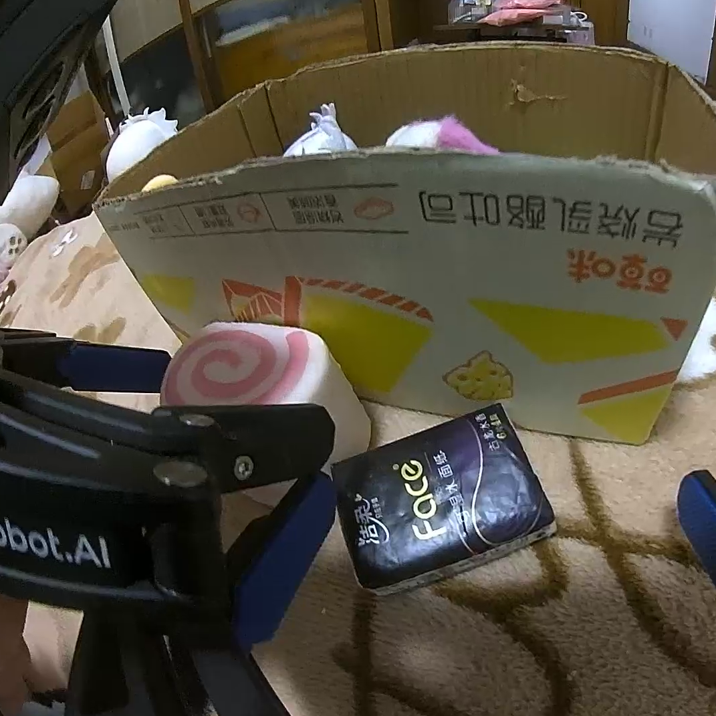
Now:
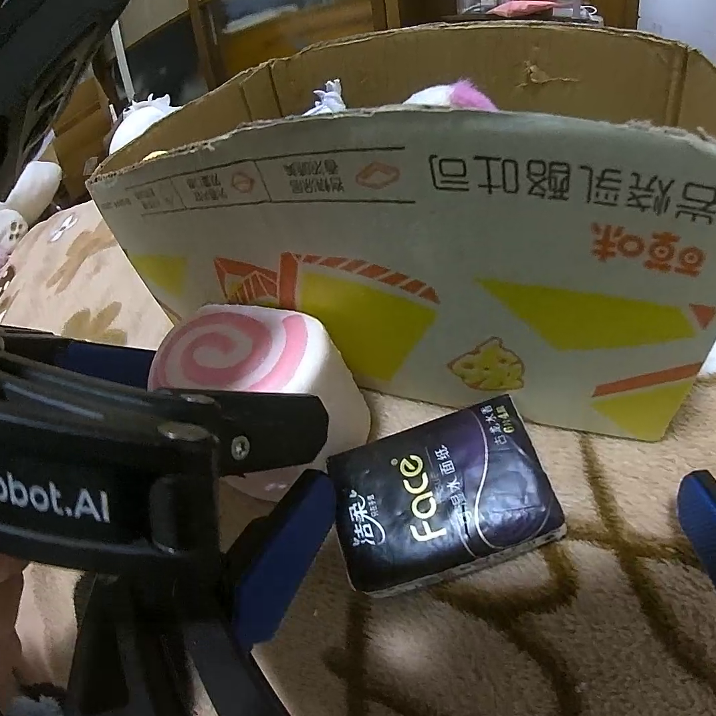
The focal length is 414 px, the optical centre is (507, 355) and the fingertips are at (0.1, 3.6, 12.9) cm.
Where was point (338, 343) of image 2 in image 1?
[339, 358]
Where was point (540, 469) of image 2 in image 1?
[531, 471]
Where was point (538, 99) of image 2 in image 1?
[526, 116]
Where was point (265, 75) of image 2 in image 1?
[261, 97]
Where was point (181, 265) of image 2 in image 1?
[189, 285]
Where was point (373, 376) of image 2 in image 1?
[372, 388]
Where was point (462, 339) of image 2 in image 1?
[455, 353]
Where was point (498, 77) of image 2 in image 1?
[487, 96]
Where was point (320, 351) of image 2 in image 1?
[322, 365]
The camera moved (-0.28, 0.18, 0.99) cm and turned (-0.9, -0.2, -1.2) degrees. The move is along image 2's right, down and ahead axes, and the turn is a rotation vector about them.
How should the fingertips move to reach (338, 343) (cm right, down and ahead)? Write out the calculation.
In image 1: (339, 358)
Lens distortion: small
Corrected for the turn = (339, 358) rotated by (0.9, 0.2, 1.2) degrees = (341, 348)
Shift in y = 348 - 343 = 5 px, too small to triangulate
Depth ≈ 13.4 cm
Right of the camera ≈ -5.8 cm
Down from the camera ≈ -0.4 cm
From the fingertips = (right, down, depth) - fingertips = (-5.8, -0.4, 13.4) - (0.1, 3.6, 12.9) = (-5.9, -4.0, 0.5) cm
Is that point where the fingertips would close? no
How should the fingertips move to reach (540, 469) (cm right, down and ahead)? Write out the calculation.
In image 1: (531, 471)
Lens distortion: too large to triangulate
Depth ≈ 11.4 cm
Right of the camera = (x - centre x) × depth / focal length = (540 - 507) × 11.4 / 414 = 0.9 cm
Down from the camera = (y - centre y) × depth / focal length = (469 - 355) × 11.4 / 414 = 3.1 cm
From the fingertips = (right, down, depth) - fingertips = (0.9, 3.1, 11.4) - (0.1, 3.6, 12.9) = (0.8, -0.5, -1.5) cm
Is that point where the fingertips would close? yes
